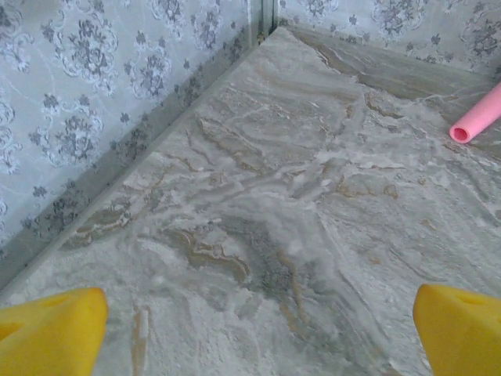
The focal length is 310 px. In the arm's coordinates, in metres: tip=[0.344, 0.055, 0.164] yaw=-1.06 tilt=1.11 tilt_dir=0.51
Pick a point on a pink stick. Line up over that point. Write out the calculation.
Pink stick: at (486, 111)
Spot straight below the gripper: (259, 371)
Offset right in the picture ≈ 0.239 m
Offset up in the picture ≈ 0.228 m
Picture right, in the arm's axes = (cos(yaw), sin(yaw)) = (cos(-1.06), sin(-1.06)) = (0.489, -0.872)
Picture up, in the arm's axes = (-sin(yaw), cos(yaw)) = (0.872, 0.489)
Move = offset right · picture right + offset up · picture up = 0.239 · (0.489, -0.872) + 0.228 · (0.872, 0.489) = (0.316, -0.097) m
Target = tip + move = (0.344, 0.055) + (0.316, -0.097) = (0.660, -0.042) m
Length of the move = √(0.316² + (-0.097)²) = 0.331 m
Already lined up (within 0.02 m)? 0.331 ≥ 0.02, so no
